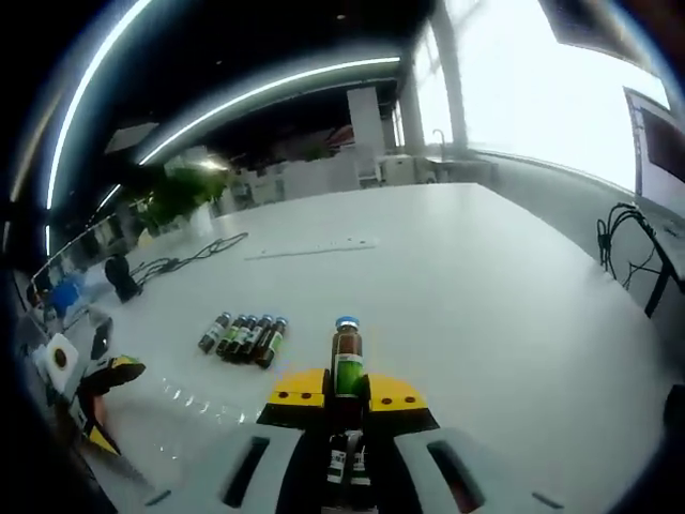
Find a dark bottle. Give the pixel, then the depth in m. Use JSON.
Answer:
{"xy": [346, 364], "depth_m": 0.108}

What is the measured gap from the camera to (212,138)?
3654 mm

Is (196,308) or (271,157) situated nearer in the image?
(196,308)

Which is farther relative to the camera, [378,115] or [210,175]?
[378,115]

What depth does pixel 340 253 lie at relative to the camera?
42.8 centimetres

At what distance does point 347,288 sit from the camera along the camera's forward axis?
1.059 feet

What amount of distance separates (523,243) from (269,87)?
433.4cm

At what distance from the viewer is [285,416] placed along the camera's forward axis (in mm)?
62

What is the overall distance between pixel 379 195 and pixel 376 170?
6.934ft

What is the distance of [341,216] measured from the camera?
64.2 cm

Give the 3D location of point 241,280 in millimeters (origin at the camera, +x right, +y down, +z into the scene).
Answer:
(-220, 32, 397)

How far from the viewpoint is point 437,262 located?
1.123 feet

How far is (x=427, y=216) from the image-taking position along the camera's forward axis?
0.542 metres

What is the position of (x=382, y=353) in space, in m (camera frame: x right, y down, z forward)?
(0.027, 0.089, 0.210)

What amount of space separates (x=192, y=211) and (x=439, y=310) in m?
0.907

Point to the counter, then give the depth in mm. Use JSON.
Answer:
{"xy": [482, 300], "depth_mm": 247}

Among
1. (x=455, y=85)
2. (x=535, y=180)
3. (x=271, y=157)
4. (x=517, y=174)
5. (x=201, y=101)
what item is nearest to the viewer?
(x=535, y=180)

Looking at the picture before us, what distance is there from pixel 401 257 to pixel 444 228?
6.08 inches

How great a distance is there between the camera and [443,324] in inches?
8.97
